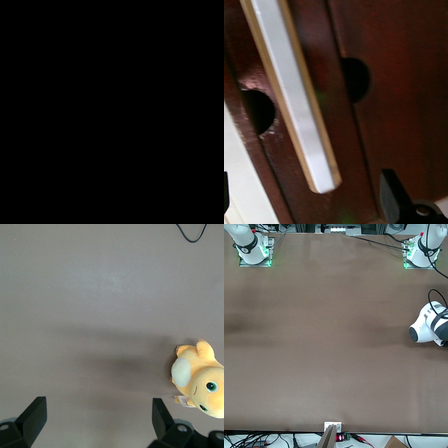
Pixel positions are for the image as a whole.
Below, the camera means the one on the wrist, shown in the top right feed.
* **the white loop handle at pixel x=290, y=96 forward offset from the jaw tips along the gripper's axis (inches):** 0.6
